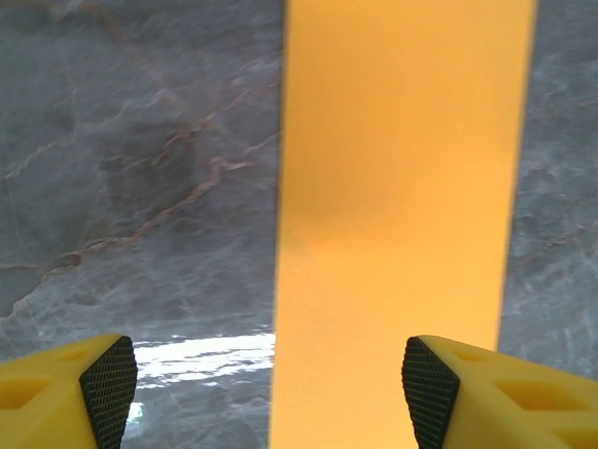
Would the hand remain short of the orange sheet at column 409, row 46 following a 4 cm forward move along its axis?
yep
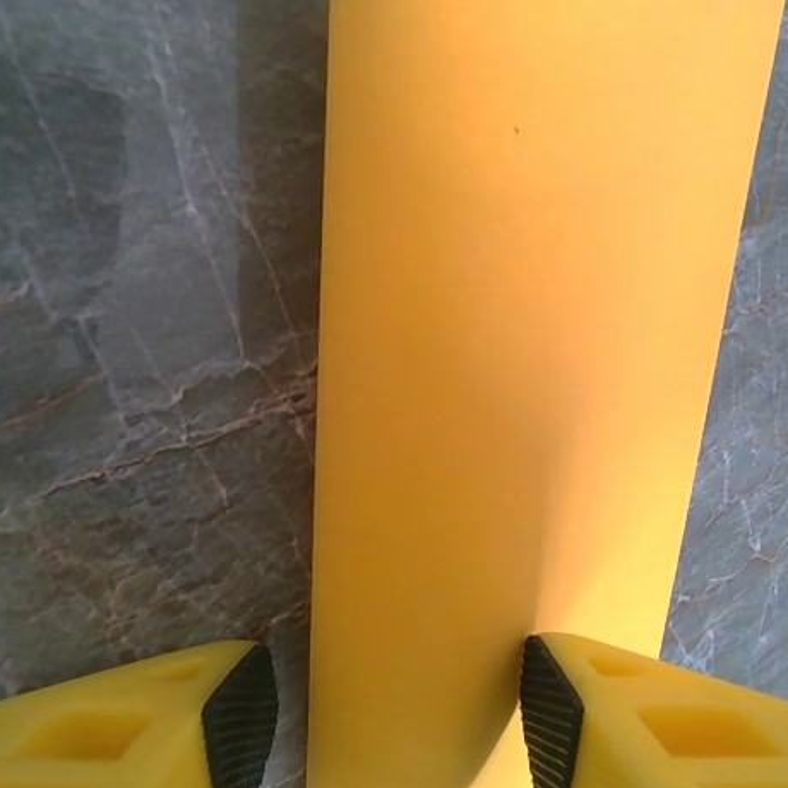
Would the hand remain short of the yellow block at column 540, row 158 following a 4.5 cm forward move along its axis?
nope
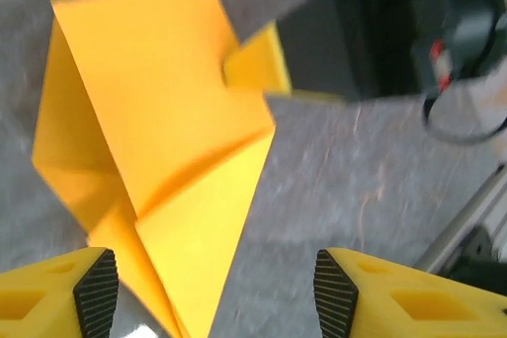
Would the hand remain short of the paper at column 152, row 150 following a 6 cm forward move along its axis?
yep
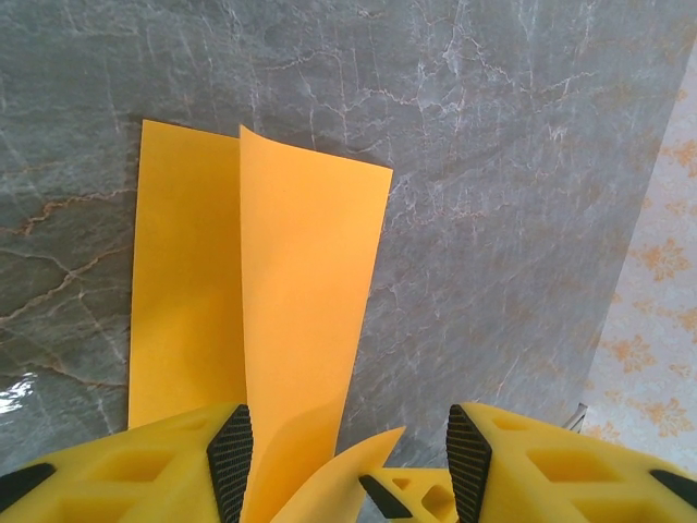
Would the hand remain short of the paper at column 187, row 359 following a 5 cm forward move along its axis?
nope
